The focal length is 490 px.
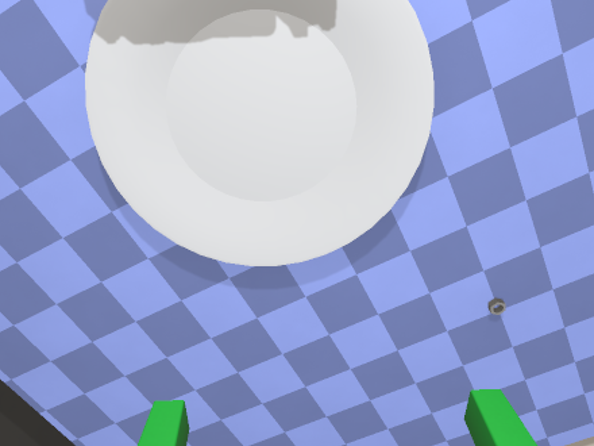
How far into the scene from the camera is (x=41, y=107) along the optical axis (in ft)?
1.13

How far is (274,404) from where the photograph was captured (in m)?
0.49

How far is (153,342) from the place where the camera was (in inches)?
17.46

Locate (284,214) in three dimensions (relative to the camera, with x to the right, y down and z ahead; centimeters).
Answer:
(-1.1, -0.6, 38.1)

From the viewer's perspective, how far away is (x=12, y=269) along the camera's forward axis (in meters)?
0.40

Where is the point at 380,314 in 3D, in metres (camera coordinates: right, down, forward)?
(0.074, 0.083, 0.440)

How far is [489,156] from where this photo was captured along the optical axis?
0.38m

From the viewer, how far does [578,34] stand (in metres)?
0.34

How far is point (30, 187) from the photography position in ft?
1.21

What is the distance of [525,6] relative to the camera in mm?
330
